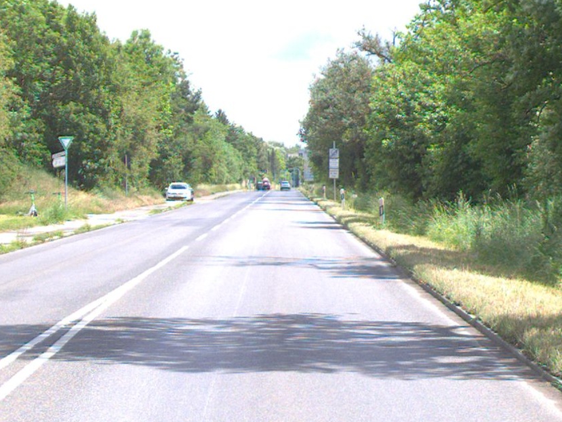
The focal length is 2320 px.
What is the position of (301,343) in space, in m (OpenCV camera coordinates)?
(0.20, 1.25, 22.04)

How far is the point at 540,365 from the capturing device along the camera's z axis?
64.5ft

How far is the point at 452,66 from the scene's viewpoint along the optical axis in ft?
254

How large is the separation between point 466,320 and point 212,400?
9.36 m

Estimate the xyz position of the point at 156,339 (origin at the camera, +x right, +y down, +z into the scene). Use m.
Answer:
(-1.21, 1.24, 22.60)

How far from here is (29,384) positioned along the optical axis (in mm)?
17692

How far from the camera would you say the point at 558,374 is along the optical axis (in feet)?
61.1

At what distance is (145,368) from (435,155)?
5590 centimetres

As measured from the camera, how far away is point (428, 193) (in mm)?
76102

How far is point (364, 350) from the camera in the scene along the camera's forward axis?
70.2ft

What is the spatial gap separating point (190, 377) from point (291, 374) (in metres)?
0.81

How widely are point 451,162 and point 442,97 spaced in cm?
238

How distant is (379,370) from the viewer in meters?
19.2

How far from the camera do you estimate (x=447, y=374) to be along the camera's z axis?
1896cm

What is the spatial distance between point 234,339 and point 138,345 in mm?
1434

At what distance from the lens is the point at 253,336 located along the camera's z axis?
23.1 metres

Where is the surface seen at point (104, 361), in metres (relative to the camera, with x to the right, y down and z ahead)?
(-1.52, 1.28, 19.96)
